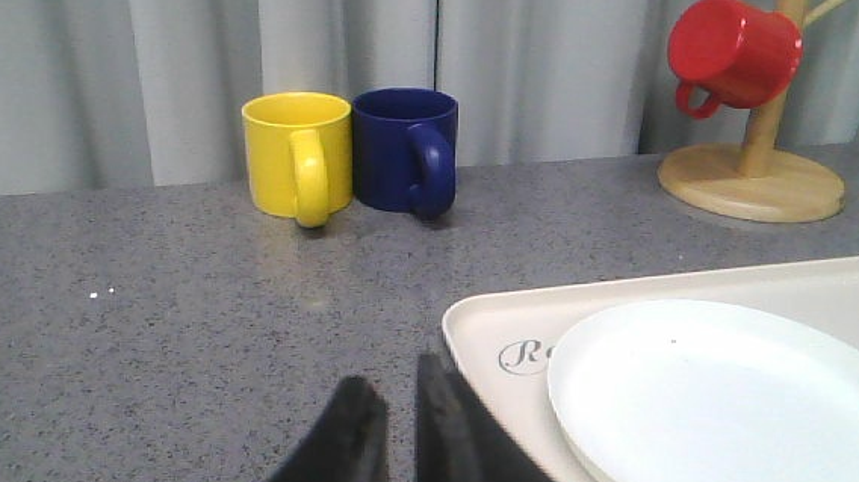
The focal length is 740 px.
- how far apart the blue mug seen at (406, 127) and the yellow mug seen at (298, 132)
a. 1.6 inches
b. 3.2 inches
- b. 3.2 inches
- need width of the yellow mug seen at (298, 132)
a. 3.3 inches
b. 7.3 inches
- a. 3.3 inches
- For this image, determine the depth of the blue mug seen at (406, 127).
a. 12.6 inches
b. 22.6 inches
- b. 22.6 inches
- Estimate how far from the lens the yellow mug seen at (298, 132) is.
a. 22.3 inches
b. 45.0 inches
- a. 22.3 inches
